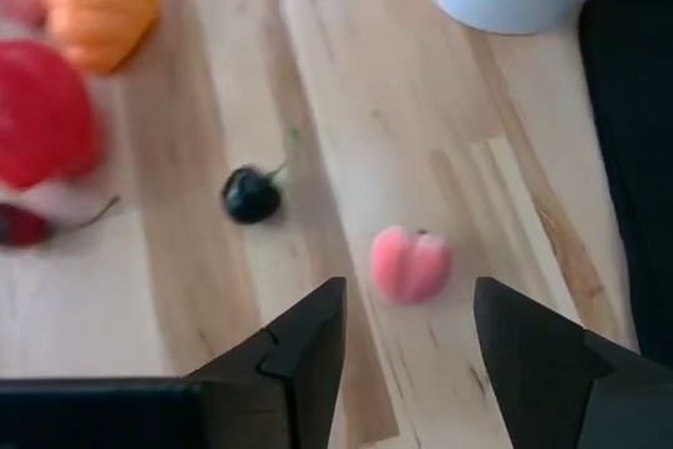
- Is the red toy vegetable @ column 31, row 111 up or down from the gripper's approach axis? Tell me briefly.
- You'd move up.
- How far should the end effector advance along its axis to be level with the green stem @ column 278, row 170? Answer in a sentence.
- Along where the gripper points, the separation between its tips and the green stem @ column 278, row 170 is 9.0 centimeters.
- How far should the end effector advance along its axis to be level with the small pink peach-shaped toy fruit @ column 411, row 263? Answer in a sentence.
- Along where the gripper points, the separation between its tips and the small pink peach-shaped toy fruit @ column 411, row 263 is 4.4 centimeters.
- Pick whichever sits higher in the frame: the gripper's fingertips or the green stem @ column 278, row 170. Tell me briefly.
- The green stem @ column 278, row 170 is higher in the frame.
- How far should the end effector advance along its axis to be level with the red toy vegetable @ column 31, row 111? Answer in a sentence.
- Along where the gripper points, the separation between its tips and the red toy vegetable @ column 31, row 111 is 6.3 centimeters.
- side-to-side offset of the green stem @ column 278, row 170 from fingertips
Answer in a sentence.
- Measured sideways from the fingers, the position of the green stem @ column 278, row 170 is 5.8 centimeters to the left.
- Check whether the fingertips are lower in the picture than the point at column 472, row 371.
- No.
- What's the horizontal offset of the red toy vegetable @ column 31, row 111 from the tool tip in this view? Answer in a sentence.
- The sideways correction needed to align the end effector with the red toy vegetable @ column 31, row 111 is 14.6 centimeters to the left.
